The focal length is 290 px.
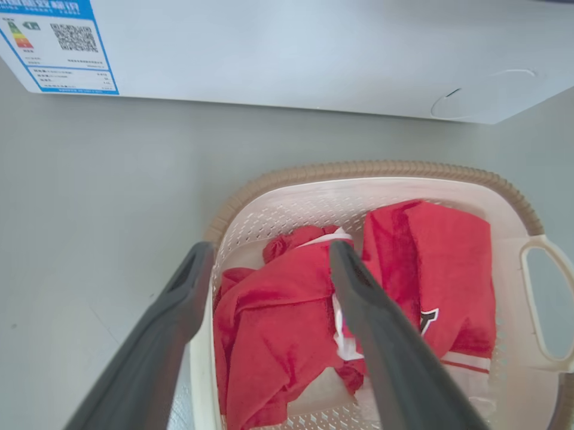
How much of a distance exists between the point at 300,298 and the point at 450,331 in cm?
14.0

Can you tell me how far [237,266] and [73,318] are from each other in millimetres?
161

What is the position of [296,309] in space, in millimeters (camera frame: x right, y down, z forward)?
(8, 79, 244)

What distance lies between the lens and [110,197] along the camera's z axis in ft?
0.913

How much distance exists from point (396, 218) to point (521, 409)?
202 mm

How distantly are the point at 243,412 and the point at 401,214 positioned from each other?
213 mm

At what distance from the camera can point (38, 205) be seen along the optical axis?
264 millimetres

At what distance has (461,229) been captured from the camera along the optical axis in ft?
0.899

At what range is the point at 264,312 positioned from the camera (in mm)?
238

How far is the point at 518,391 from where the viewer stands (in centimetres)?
26.4

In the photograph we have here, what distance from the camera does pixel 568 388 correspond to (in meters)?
0.238

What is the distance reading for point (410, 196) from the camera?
10.76 inches

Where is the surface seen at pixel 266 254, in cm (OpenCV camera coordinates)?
(-2.1, 3.8, 28.4)

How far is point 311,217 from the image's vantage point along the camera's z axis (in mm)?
282

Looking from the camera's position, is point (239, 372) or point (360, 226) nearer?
point (239, 372)
